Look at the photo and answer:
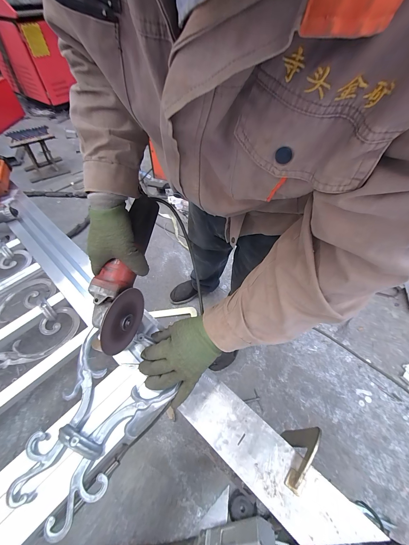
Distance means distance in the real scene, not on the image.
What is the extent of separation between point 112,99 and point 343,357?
1287 millimetres

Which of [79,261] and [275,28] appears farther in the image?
[79,261]

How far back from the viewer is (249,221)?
47.6 cm

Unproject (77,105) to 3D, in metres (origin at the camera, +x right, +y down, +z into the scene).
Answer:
(-0.191, -0.251, 0.343)

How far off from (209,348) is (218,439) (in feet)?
0.64

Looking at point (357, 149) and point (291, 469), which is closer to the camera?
point (357, 149)

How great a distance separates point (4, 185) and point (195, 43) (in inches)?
35.56

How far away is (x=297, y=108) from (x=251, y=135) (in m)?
0.04

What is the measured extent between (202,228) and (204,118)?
1.753 ft

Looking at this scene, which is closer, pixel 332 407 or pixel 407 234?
pixel 407 234

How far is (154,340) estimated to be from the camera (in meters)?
0.45

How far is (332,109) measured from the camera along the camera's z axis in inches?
6.07

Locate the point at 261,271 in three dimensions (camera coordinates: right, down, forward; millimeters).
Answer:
(85, -2, 338)

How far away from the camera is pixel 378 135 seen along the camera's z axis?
0.14 meters

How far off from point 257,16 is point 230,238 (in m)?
0.36

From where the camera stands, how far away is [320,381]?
102.1 cm

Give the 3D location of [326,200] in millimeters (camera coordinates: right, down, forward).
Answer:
(106, -63, 197)

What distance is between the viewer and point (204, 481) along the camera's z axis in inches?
32.29

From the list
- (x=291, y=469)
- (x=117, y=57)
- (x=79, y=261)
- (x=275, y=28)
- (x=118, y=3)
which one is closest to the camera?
(x=275, y=28)

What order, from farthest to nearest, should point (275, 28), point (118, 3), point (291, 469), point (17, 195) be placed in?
point (17, 195)
point (291, 469)
point (118, 3)
point (275, 28)

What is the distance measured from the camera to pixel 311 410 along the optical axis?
0.95 m

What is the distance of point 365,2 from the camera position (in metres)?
0.10

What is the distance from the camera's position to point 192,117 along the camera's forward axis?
0.652ft
